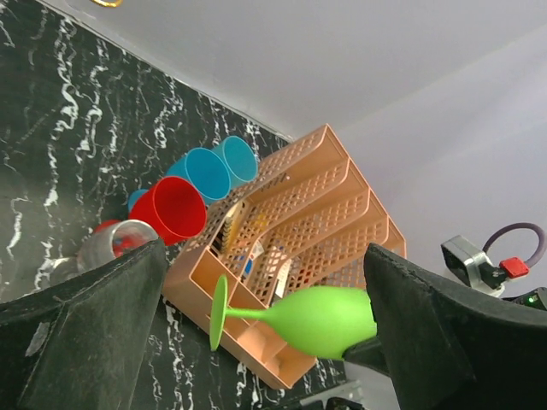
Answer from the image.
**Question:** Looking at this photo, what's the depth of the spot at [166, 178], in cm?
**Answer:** 42.6 centimeters.

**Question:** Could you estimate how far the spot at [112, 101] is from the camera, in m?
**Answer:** 0.608 meters.

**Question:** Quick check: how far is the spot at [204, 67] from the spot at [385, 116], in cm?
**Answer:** 56.4 centimeters.

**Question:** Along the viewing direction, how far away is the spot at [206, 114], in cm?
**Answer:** 80.5 centimeters.

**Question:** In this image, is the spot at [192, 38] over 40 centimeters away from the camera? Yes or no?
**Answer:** Yes.

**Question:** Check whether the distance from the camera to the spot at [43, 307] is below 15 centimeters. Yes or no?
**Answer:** Yes.

